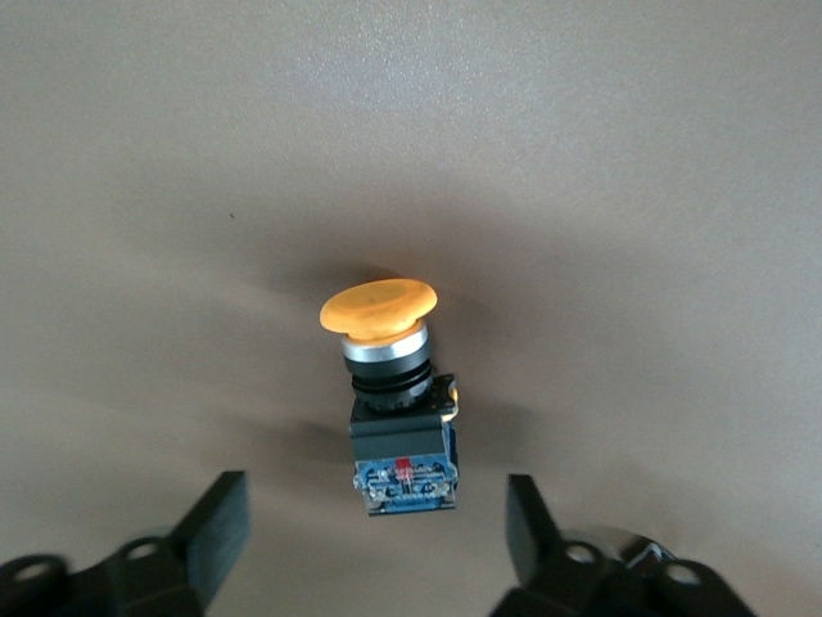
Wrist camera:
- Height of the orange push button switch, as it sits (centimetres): 3.2
